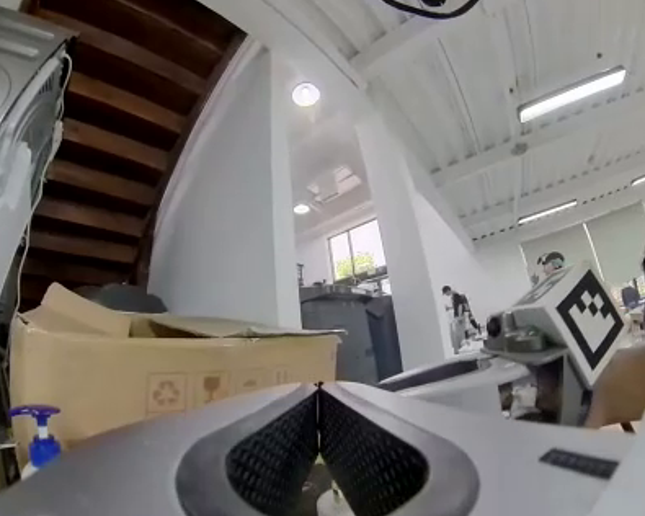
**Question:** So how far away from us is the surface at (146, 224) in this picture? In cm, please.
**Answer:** 164.3 centimetres

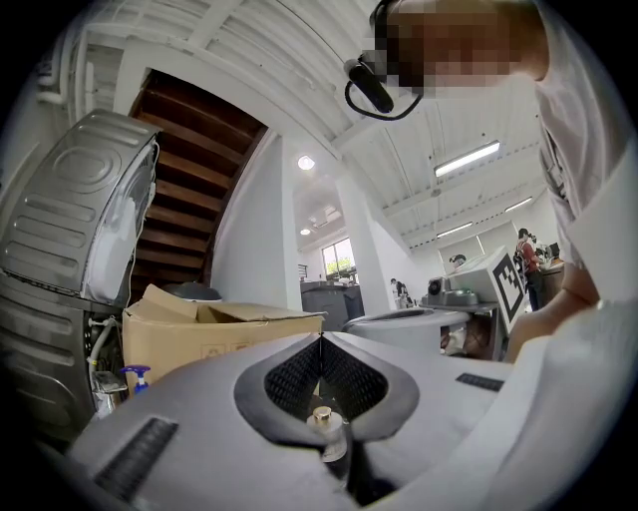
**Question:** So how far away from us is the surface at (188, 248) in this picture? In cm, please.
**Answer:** 151.7 centimetres

